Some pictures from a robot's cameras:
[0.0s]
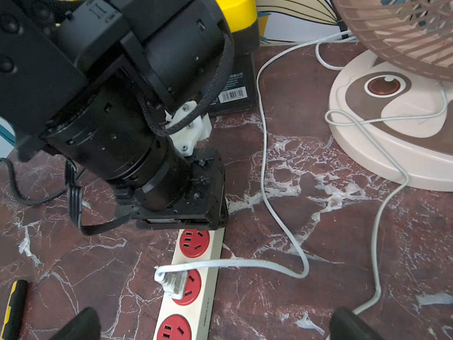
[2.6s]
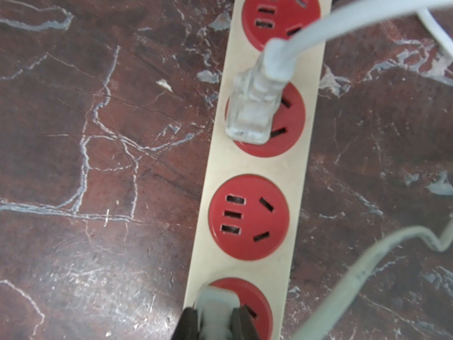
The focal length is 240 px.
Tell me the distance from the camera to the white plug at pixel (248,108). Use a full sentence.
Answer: In this image, the depth of the white plug at pixel (248,108) is roughly 3.8 inches.
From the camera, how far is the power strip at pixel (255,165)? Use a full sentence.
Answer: The camera's distance to the power strip at pixel (255,165) comes out to 4.5 inches.
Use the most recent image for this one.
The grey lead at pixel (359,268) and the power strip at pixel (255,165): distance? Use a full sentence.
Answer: The actual distance between the grey lead at pixel (359,268) and the power strip at pixel (255,165) is close to 3.6 inches.
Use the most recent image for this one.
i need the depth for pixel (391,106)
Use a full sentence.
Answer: Relative to the camera, pixel (391,106) sits at a depth of 6.1 inches.
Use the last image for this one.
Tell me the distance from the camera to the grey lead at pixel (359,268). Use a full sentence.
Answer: The camera is separated from the grey lead at pixel (359,268) by 5.7 inches.
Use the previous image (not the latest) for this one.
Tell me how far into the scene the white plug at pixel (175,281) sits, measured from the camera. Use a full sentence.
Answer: In camera coordinates, the white plug at pixel (175,281) has a depth of 9.3 inches.
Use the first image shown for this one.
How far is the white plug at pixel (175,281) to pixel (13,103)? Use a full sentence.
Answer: distance from the white plug at pixel (175,281) to pixel (13,103) is roughly 7.5 inches
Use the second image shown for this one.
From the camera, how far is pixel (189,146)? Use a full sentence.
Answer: The scene depth at pixel (189,146) is 5.5 inches.
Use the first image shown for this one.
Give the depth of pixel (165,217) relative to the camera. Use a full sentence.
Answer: The depth of pixel (165,217) is 8.2 inches.
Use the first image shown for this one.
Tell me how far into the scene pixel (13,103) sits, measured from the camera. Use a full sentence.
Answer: Looking through the camera, pixel (13,103) is about 4.2 inches away.
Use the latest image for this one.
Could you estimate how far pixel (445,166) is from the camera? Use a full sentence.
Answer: Along the camera's viewing axis, pixel (445,166) is 6.1 inches out.
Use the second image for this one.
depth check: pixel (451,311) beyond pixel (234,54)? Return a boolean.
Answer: True
